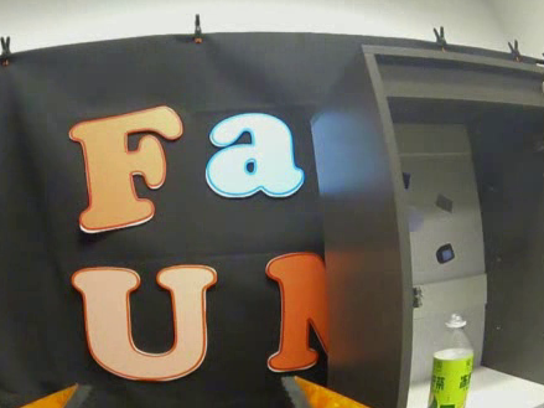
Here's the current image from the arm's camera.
Question: The green bottle @ x=450, y=372 — depth? Round it.
Answer: roughly 50 centimeters

Question: Pixel x=428, y=351 — depth? Round it.
Answer: roughly 77 centimeters

Question: Pixel x=247, y=392 — depth? Round it.
Answer: roughly 87 centimeters

Question: Pixel x=361, y=289 — depth? Round it.
Answer: roughly 61 centimeters

Question: Pixel x=301, y=35 — depth? Round it.
Answer: roughly 113 centimeters

Question: Pixel x=166, y=81 — depth? Round it.
Answer: roughly 101 centimeters

Question: Range to pixel x=165, y=263? Round it.
Answer: roughly 89 centimeters

